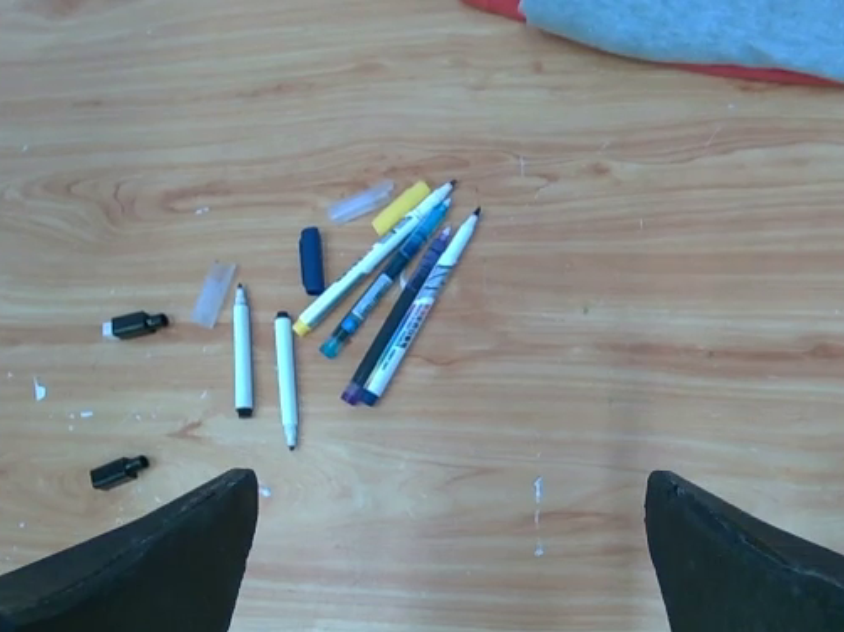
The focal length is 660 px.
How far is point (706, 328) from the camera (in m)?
0.353
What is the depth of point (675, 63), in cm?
38.2
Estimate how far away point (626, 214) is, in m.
0.376
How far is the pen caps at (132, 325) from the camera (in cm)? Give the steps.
Physical span ≈ 4.4 cm
Opposite edges: (102, 333), (168, 316)
Span in pixels = √((168 - 102)² + (333 - 316)²) = 68 px
Distance = focal length × physical span / span in pixels = 660 × 4.4 / 68 = 42.7 cm
